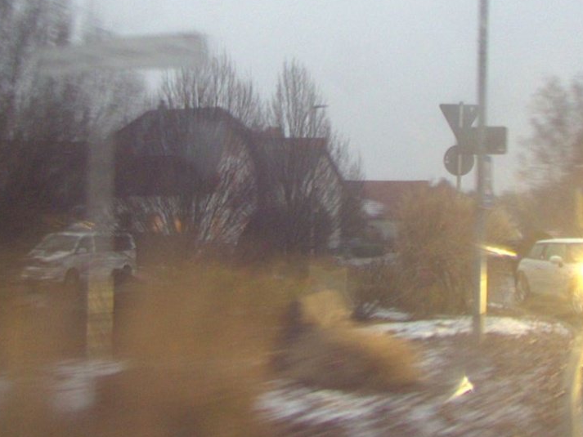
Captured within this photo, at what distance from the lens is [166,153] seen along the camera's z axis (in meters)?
23.0

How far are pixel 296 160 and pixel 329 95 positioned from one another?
244 cm

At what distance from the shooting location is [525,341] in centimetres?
1010

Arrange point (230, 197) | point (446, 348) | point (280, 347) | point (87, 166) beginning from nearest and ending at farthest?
1. point (280, 347)
2. point (446, 348)
3. point (87, 166)
4. point (230, 197)

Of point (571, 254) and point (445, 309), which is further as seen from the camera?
point (571, 254)

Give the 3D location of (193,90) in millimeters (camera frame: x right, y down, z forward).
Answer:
(-2707, -3405, 22187)

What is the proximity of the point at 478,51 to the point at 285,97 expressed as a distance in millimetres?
17261

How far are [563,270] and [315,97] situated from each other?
12.1m

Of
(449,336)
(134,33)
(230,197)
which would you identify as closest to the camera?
(134,33)

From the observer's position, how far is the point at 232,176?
2138 cm

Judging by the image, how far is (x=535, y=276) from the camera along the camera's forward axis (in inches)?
689

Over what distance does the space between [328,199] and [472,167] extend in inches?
692

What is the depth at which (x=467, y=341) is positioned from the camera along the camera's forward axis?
9.73 m

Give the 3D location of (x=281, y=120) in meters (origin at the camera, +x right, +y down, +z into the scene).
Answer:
(-0.35, -3.04, 26.19)

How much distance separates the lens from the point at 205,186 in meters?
22.9

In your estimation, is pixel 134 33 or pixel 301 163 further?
pixel 301 163

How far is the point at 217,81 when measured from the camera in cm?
2237

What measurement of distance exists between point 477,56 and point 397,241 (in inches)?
198

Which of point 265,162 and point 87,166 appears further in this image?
point 265,162

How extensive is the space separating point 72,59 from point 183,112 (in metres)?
15.1

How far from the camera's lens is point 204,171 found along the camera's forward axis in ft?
80.5

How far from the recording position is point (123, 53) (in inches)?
242

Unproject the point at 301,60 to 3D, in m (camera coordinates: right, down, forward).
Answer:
(0.29, -5.07, 27.05)
